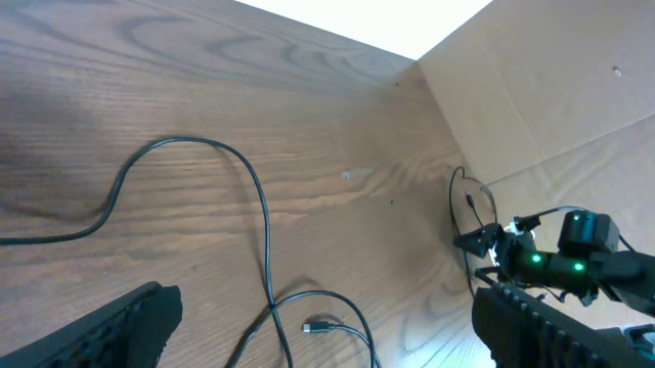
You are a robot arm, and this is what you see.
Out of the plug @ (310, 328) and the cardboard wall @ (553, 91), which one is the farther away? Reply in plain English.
Of the plug @ (310, 328) and the cardboard wall @ (553, 91), the one with the larger depth is the cardboard wall.
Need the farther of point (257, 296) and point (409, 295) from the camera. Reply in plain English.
In this photo, of point (257, 296) and point (409, 295), the more distant one is point (409, 295).
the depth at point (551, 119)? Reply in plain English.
Looking through the camera, point (551, 119) is about 781 mm away.
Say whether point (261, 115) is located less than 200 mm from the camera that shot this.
nope
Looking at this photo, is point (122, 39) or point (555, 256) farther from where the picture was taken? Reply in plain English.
Out of point (122, 39) and point (555, 256), the one further from the camera is point (555, 256).
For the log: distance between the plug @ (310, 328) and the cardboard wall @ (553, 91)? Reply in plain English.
Measured point to point, the plug @ (310, 328) and the cardboard wall @ (553, 91) are 779 mm apart.
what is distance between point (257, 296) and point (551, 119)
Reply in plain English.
The distance separating point (257, 296) and point (551, 119) is roughly 793 mm.
